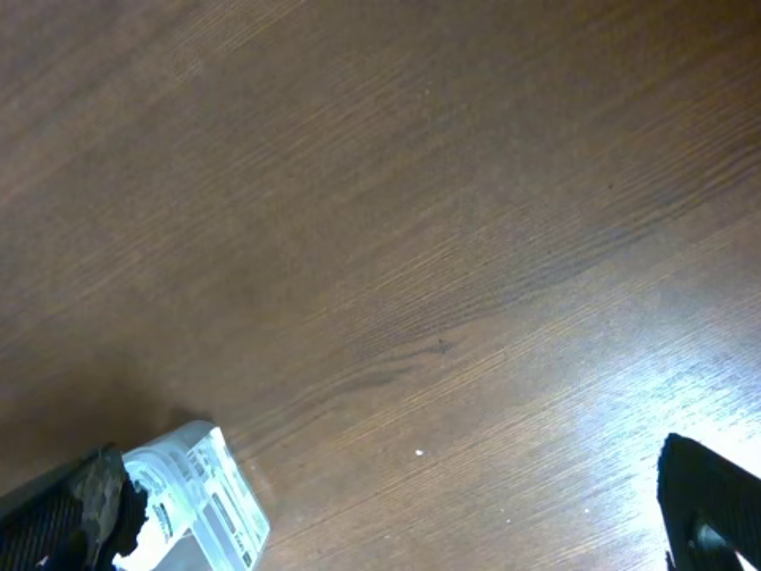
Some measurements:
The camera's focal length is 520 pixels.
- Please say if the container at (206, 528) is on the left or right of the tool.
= left
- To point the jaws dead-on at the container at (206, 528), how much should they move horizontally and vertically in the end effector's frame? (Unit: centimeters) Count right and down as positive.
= -10.4, 20.0
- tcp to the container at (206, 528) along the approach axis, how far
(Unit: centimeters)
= 15.4
